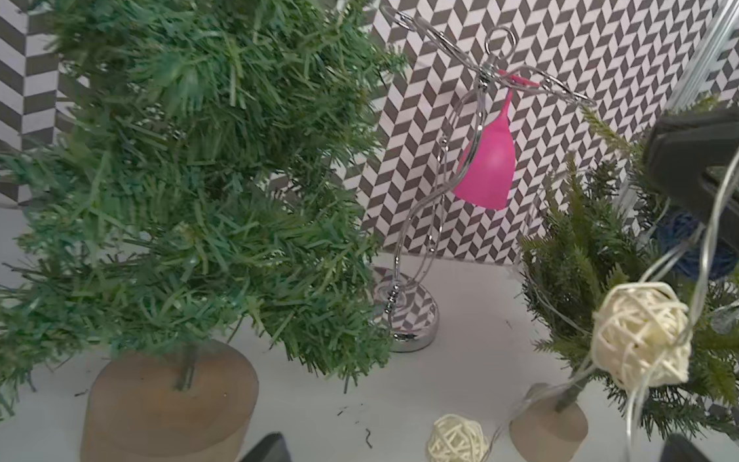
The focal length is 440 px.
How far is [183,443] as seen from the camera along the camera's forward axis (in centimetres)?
35.5

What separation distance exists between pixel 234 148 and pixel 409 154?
18.84 inches

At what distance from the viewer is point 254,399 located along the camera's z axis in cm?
39.9

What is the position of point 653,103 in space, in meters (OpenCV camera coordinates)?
(0.578, -0.240, 0.800)

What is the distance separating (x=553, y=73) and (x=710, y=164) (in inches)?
25.76

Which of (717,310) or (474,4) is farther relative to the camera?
(474,4)

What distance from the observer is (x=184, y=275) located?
24.0 cm

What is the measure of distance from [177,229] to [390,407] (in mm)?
329

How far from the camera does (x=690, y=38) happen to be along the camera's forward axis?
74.0 cm

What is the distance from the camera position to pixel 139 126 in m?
0.234

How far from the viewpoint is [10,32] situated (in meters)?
0.488

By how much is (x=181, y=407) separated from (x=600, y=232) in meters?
0.358

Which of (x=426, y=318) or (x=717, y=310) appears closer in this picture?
(x=717, y=310)

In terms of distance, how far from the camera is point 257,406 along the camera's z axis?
1.460ft

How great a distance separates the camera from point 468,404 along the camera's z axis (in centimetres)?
52.6

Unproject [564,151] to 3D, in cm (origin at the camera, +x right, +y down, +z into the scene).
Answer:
(37.7, -14.2, 79.1)

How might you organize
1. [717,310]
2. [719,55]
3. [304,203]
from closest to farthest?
1. [304,203]
2. [717,310]
3. [719,55]
